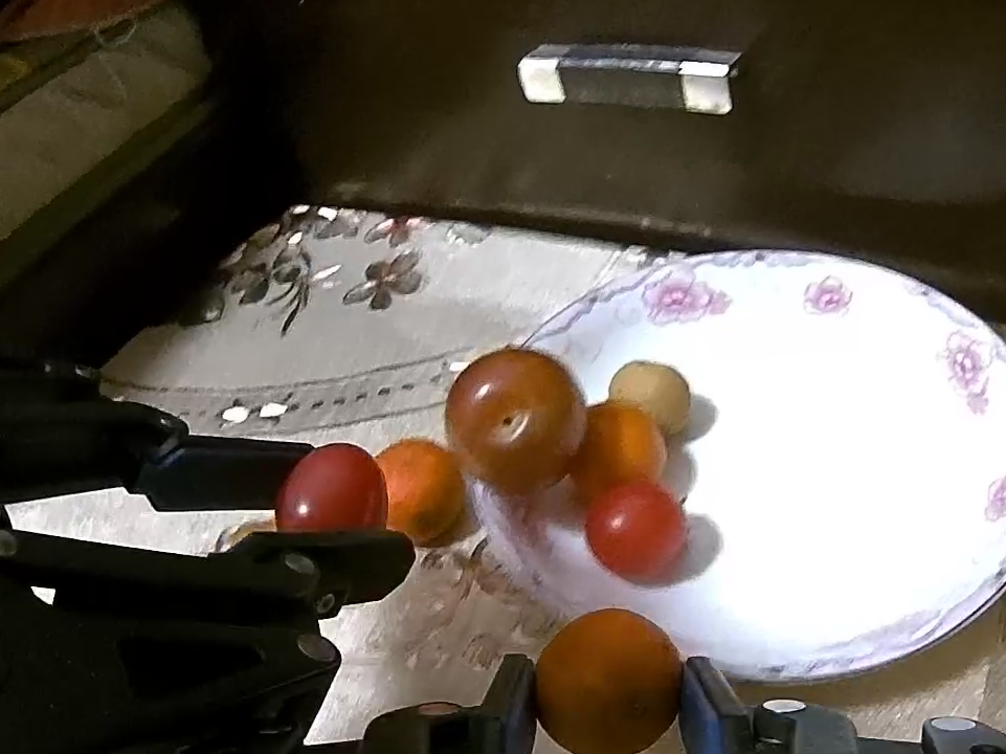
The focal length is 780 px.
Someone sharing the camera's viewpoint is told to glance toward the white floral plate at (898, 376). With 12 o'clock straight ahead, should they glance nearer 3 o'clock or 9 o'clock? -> 3 o'clock.
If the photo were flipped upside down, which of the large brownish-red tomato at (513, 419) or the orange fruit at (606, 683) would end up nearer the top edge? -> The orange fruit.
